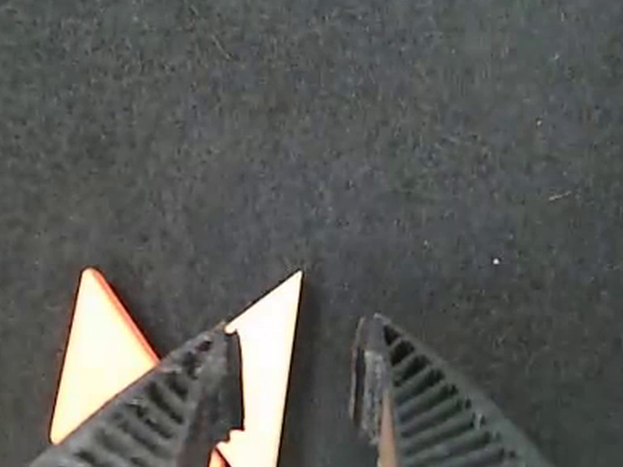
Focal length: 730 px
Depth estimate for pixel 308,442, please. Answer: 5.8 inches.
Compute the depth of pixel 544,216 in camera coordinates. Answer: 6.1 inches.
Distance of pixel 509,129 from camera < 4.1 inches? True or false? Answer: False.
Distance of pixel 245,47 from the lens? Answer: 6.4 inches.
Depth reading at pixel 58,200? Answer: 6.2 inches.
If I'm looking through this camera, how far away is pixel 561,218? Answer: 6.1 inches.
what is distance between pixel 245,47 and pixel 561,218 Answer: 3.1 inches.
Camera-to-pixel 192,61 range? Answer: 6.4 inches.
